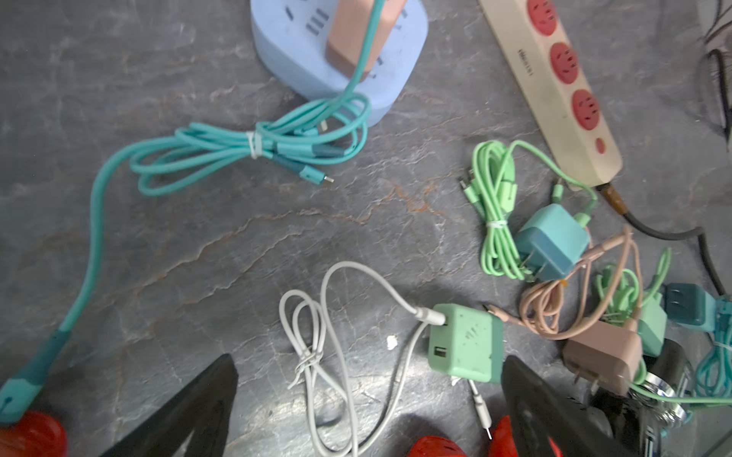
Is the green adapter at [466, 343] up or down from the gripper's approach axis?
down
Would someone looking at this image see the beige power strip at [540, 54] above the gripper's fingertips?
yes
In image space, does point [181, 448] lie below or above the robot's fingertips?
below
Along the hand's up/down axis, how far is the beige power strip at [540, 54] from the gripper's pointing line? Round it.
11 cm up
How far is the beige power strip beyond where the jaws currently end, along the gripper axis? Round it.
20 cm
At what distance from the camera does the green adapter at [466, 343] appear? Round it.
16 cm
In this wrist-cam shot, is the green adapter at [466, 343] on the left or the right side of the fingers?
right
